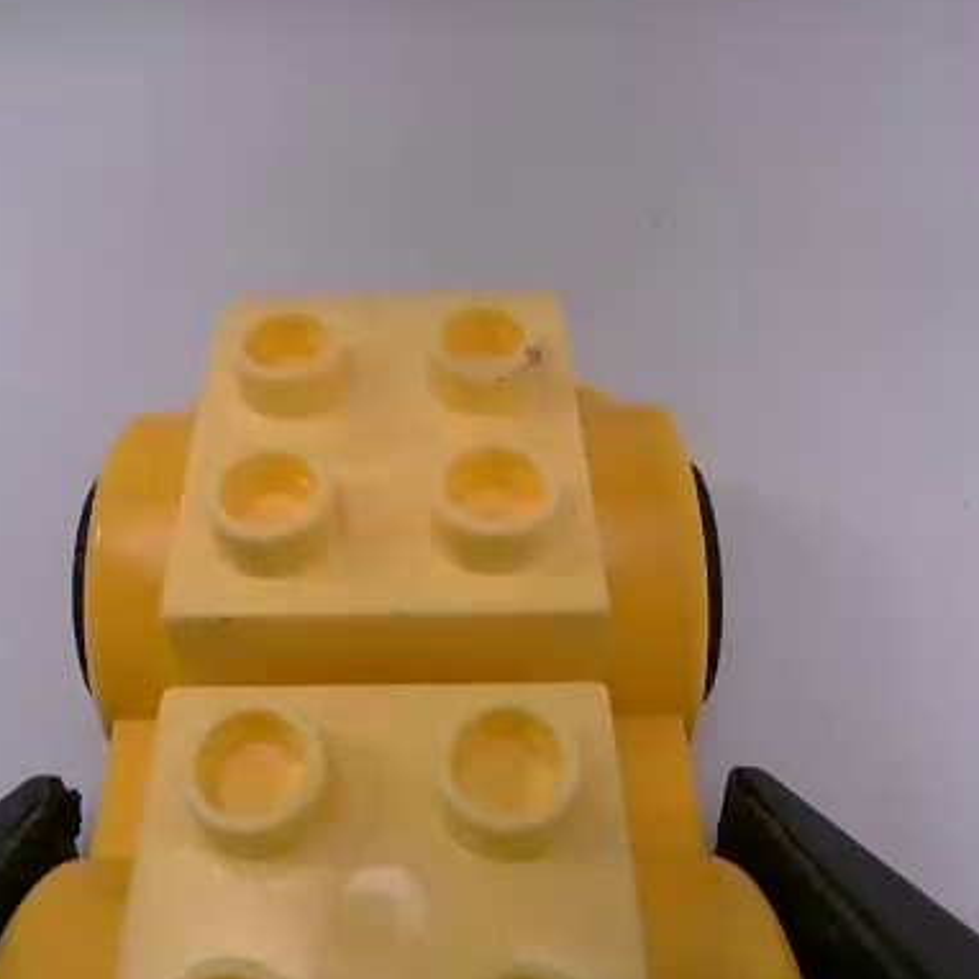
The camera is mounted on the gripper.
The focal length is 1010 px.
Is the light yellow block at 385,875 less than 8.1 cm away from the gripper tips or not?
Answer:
Yes.
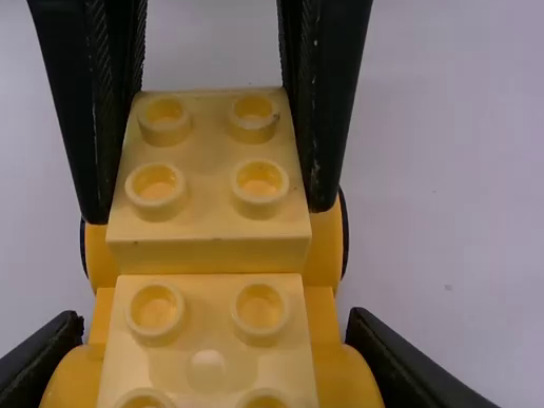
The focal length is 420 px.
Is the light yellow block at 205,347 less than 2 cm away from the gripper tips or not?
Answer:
No.
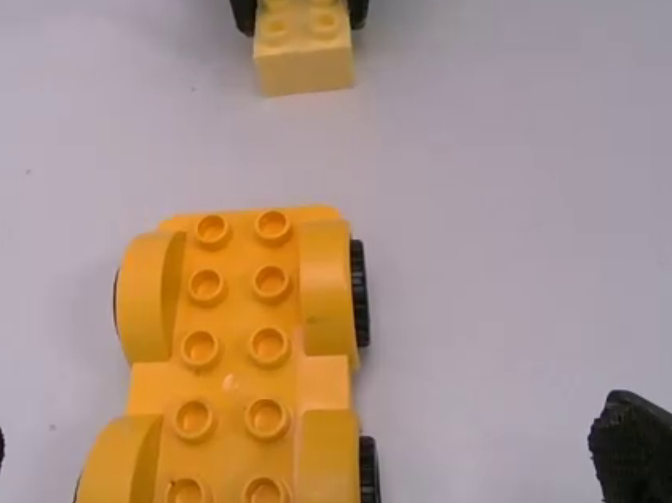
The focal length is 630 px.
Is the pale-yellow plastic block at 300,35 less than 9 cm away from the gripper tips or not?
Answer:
No.
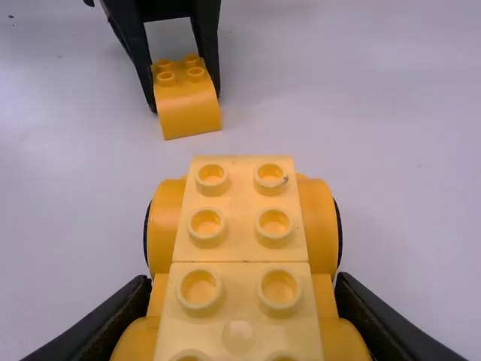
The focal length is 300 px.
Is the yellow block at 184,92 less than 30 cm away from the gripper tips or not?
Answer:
Yes.
